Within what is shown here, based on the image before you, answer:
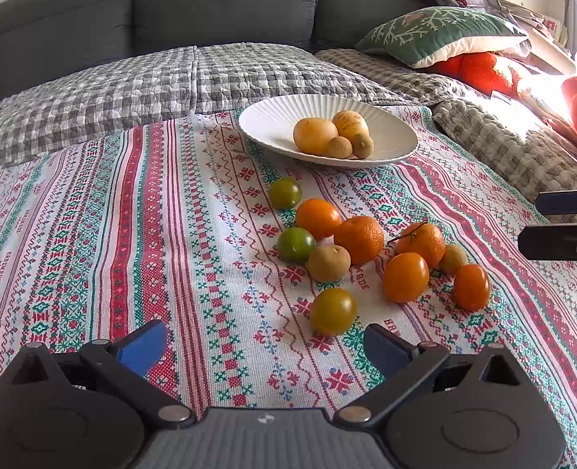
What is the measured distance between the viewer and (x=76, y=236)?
0.757 ft

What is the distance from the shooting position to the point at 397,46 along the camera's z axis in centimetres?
58.6

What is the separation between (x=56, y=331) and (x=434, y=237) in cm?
28.1

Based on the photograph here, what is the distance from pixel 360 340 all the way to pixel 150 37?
977 mm

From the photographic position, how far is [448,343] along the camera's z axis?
7.06 inches

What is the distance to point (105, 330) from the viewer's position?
0.17 metres

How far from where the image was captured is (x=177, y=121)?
393 millimetres

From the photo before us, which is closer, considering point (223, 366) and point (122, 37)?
point (223, 366)

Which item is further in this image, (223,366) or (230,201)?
(230,201)

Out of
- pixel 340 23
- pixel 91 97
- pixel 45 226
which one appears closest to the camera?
pixel 45 226

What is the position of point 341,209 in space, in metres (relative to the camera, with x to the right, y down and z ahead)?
(0.049, -0.023, 0.282)

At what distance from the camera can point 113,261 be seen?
21.0 centimetres

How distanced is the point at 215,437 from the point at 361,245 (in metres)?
0.18

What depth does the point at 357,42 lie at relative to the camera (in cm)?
84.8

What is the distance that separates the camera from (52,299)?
0.18 meters

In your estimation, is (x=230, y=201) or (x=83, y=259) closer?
(x=83, y=259)

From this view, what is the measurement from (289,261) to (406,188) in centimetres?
17.4

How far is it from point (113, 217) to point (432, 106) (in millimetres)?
528

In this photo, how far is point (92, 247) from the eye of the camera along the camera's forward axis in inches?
8.80

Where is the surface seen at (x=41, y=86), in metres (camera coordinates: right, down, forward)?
(-0.719, -0.462, 0.610)

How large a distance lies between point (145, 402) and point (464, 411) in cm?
7.4

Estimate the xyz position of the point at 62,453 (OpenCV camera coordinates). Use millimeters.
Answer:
(-40, 39, 33)

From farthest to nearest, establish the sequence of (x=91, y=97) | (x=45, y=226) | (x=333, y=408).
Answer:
(x=91, y=97)
(x=45, y=226)
(x=333, y=408)
